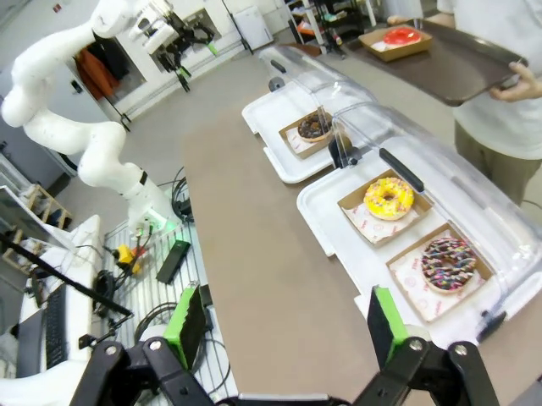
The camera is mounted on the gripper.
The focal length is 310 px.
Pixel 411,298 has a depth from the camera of 0.457 meters.
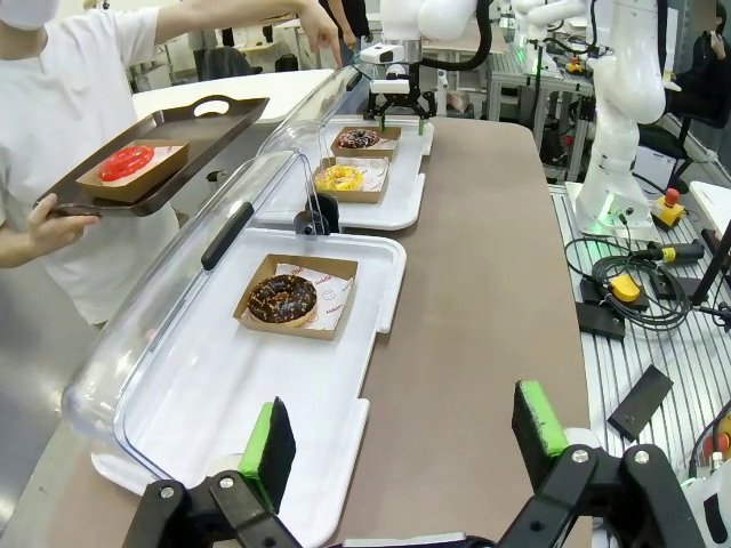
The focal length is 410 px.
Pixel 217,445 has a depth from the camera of 0.414 meters.
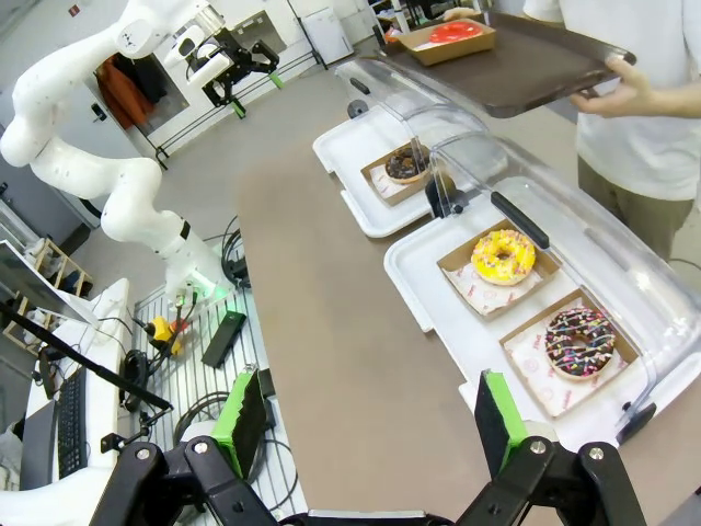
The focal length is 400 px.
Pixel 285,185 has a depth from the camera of 0.979 meters.
